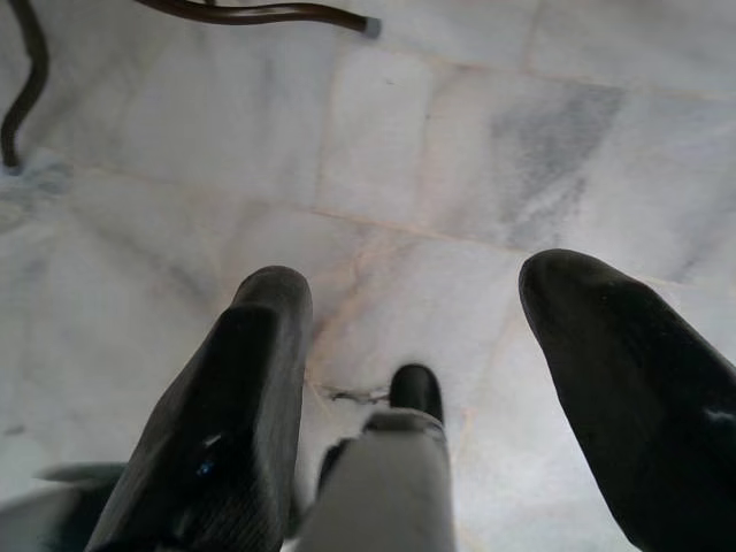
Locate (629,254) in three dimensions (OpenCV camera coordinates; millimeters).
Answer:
(342, -25, 604)

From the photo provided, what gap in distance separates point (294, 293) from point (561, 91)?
2.185ft

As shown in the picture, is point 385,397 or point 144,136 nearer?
point 385,397

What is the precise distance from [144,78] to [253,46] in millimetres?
231

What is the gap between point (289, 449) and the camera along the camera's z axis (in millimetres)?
72

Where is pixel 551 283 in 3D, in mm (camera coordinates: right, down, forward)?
(35, 2, 89)

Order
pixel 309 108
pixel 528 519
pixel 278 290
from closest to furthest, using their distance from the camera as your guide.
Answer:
pixel 278 290, pixel 528 519, pixel 309 108

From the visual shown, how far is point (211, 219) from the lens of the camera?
71.0cm

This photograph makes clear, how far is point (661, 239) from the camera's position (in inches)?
23.60

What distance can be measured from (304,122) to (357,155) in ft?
0.353

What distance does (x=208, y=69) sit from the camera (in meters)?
0.797

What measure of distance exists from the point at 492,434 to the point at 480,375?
78 mm

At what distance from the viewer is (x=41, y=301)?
774 millimetres

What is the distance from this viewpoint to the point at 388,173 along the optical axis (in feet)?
2.177

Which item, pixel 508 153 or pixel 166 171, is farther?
pixel 166 171

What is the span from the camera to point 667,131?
1.998 feet

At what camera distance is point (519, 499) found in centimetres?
60.0

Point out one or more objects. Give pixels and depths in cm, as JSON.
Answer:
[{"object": "pale floor", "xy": [461, 148], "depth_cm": 65.0}]
